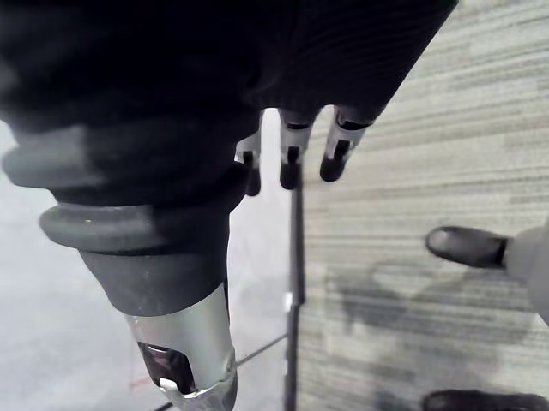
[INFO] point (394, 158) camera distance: 23 inches
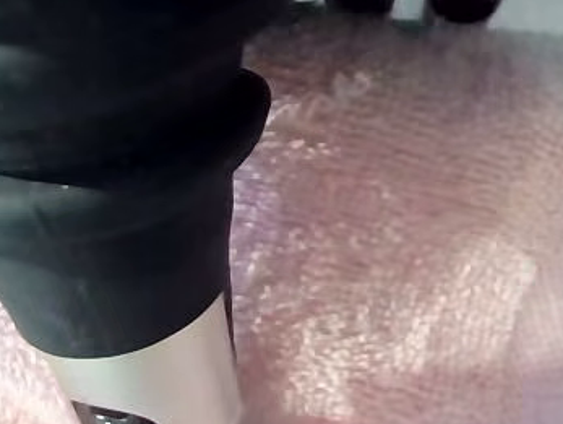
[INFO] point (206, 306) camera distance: 3 inches
